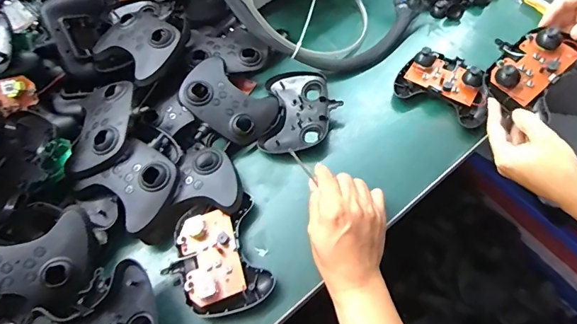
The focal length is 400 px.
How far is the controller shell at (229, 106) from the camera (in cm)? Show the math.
Edges: (188, 73), (269, 130)
Actual span: about 12.5 cm
Span in the image = sqrt((269 - 188)^2 + (130 - 73)^2) = 99 px
Depth = focal length * actual span / span in the image = 400 * 12.5 / 99 = 50.5 cm
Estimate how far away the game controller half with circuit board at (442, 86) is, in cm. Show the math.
Edges: (396, 76), (486, 116)
Actual span: about 13.0 cm
Span in the image = sqrt((486 - 396)^2 + (116 - 76)^2) = 98 px
Depth = focal length * actual span / span in the image = 400 * 13.0 / 98 = 53.1 cm
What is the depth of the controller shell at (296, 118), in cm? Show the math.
Edges: (323, 75), (259, 148)
Actual span: about 12.7 cm
Span in the image = sqrt((323 - 259)^2 + (148 - 75)^2) = 97 px
Depth = focal length * actual span / span in the image = 400 * 12.7 / 97 = 52.4 cm
